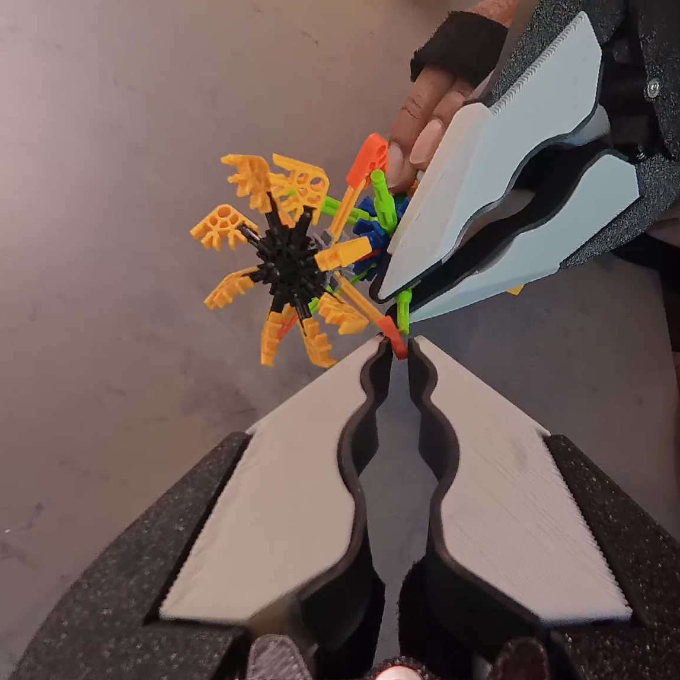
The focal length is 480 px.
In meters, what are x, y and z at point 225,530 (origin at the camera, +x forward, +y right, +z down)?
(0.076, -0.017, 0.031)

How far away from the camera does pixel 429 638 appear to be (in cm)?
15.8

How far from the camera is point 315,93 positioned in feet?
0.889

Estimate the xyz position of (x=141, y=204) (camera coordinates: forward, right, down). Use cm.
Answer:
(19.5, -7.0, -4.7)

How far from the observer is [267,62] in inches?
10.42

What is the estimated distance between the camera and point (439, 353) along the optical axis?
0.123 meters

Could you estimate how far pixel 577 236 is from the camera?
0.545 ft

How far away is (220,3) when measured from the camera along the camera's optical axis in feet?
0.881

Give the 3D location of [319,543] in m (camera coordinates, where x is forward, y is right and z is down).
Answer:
(0.072, -0.003, 0.032)

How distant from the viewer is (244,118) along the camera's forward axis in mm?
240

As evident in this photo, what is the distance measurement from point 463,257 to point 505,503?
0.344ft

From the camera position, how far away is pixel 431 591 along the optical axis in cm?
7.4

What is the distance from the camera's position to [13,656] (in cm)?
11.9

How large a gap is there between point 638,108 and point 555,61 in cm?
4.0
